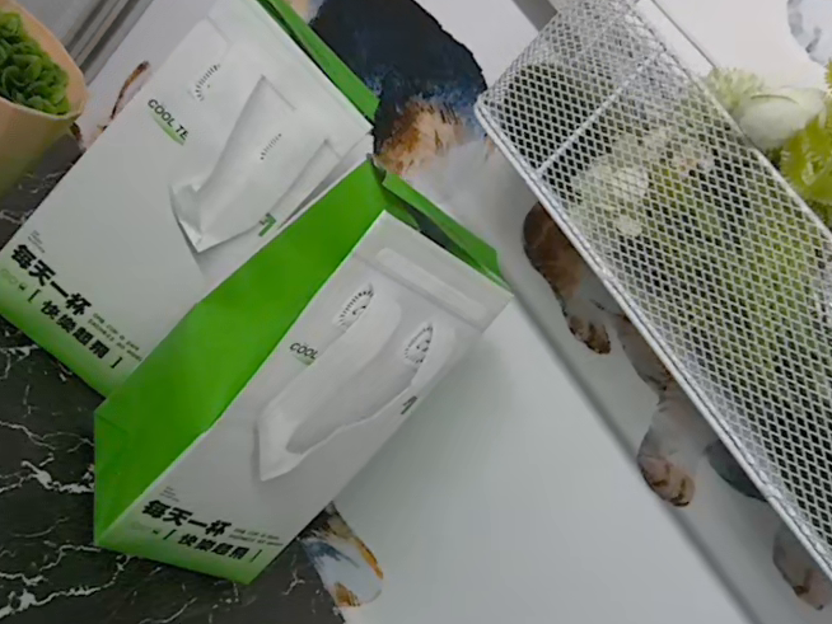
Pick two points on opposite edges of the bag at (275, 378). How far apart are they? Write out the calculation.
Physical size ≈ 13.7 cm
Edge pixels: (198, 305), (365, 464)
Size in pixels = √((365 − 198)² + (464 − 305)²) = 231 px
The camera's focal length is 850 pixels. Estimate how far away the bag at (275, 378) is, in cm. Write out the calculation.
Depth = focal length × physical size ÷ size in pixels = 850 × 13.7 ÷ 231 = 50.4 cm
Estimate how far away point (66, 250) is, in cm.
54.8
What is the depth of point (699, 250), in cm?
45.6
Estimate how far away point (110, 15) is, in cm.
78.0
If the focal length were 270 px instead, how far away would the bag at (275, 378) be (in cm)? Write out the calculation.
Depth = focal length × physical size ÷ size in pixels = 270 × 13.7 ÷ 231 = 16.0 cm
